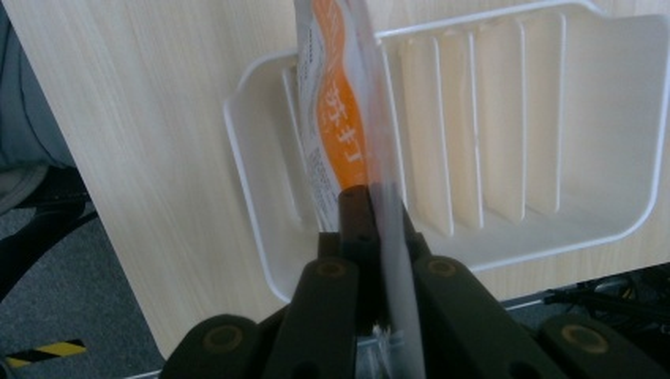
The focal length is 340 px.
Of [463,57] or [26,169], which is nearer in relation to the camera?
[463,57]

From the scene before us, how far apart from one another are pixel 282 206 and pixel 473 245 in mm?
145

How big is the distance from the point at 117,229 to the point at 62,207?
29.7 cm

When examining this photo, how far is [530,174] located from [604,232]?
0.185 feet

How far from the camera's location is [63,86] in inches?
9.34

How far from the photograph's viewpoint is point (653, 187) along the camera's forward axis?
0.664 ft

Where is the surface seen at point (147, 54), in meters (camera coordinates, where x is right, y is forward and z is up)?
(-0.129, 0.237, 0.094)

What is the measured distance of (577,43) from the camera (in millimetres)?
214

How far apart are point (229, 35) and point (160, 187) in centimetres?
12.6

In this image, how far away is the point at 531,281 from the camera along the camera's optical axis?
0.33 m

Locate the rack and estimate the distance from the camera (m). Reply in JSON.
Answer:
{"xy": [631, 149], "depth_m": 0.205}

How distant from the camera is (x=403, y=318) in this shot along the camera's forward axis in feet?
0.22

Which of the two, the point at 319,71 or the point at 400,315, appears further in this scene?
the point at 319,71

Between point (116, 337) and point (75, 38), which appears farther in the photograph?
point (116, 337)

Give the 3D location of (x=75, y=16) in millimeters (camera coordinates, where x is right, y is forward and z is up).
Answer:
(-171, 226, 114)

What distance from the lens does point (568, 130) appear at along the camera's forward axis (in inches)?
9.25

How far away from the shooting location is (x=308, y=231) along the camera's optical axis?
285 millimetres

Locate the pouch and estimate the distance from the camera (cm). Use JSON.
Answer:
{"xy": [338, 119], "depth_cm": 12.0}

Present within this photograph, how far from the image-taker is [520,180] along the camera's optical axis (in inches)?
8.80
